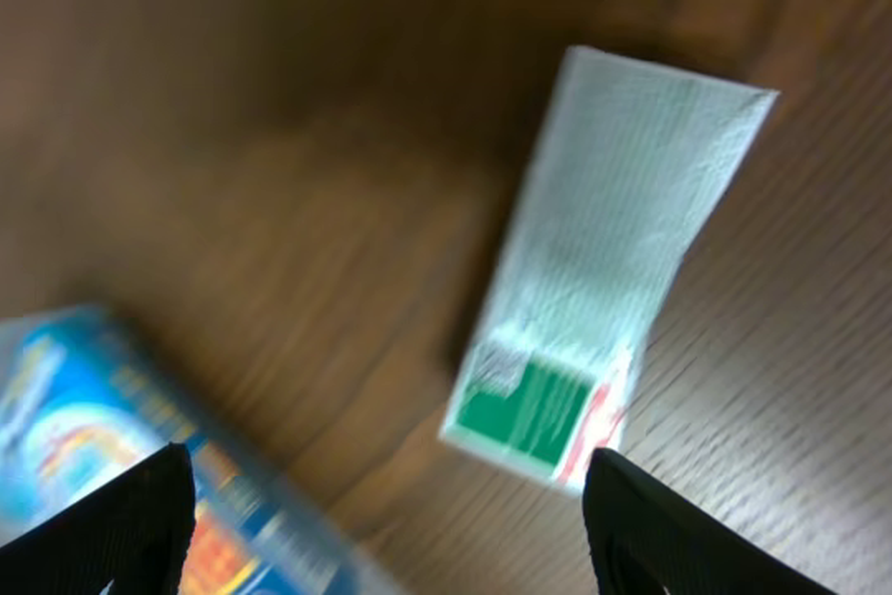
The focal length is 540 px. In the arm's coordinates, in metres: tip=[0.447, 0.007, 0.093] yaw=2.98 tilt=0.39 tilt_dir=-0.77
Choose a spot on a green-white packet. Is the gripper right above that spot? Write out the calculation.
Green-white packet: pixel (651, 124)
Spot straight below the gripper: (467, 361)
Error right in the image ≈ 0.045 m
Error up in the image ≈ 0.068 m
Image right, in the arm's axes = (cos(yaw), sin(yaw)) = (cos(2.98), sin(2.98)) = (-0.987, 0.161)
Image up, in the arm's axes = (-sin(yaw), cos(yaw)) = (-0.161, -0.987)
Move = error right × image right + error up × image up = 0.045 × (-0.987, 0.161) + 0.068 × (-0.161, -0.987) = (-0.055, -0.060) m
New position = tip + move = (0.447, 0.007) + (-0.055, -0.060) = (0.392, -0.053) m
Distance to move = √((-0.055)² + (-0.060)²) = 0.081 m
Lined up (within 0.02 m)? 0.081 ≥ 0.02, so no
